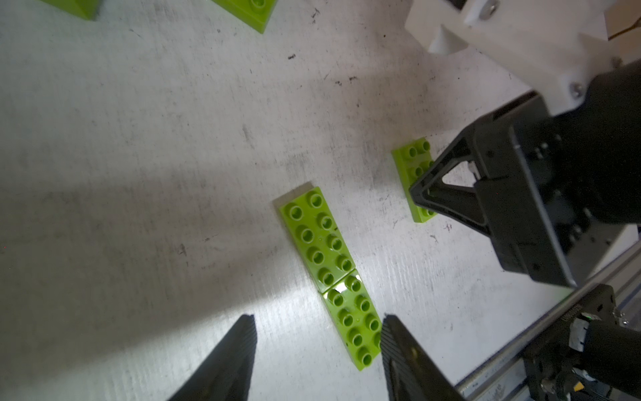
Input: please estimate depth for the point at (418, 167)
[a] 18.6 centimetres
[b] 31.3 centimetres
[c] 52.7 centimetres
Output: a
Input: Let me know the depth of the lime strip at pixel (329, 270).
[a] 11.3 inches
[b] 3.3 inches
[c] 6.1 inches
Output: c
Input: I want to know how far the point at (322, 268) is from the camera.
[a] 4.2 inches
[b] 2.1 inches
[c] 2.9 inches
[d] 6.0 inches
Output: d
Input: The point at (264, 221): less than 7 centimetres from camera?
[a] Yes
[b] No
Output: b
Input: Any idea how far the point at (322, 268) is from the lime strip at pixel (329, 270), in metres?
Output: 0.005 metres.
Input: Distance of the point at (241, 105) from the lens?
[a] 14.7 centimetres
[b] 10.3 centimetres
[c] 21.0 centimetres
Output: a
